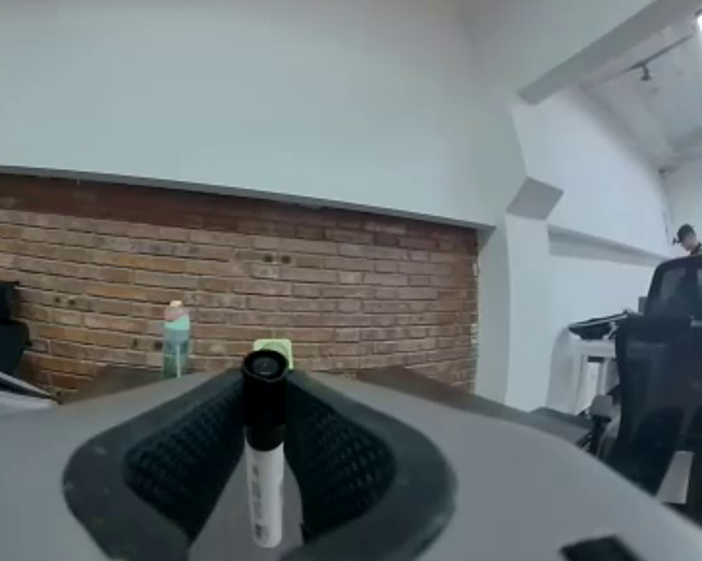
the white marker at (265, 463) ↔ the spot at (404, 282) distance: 129.7 centimetres
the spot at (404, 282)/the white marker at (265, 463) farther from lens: the spot at (404, 282)
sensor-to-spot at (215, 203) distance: 99.2 centimetres
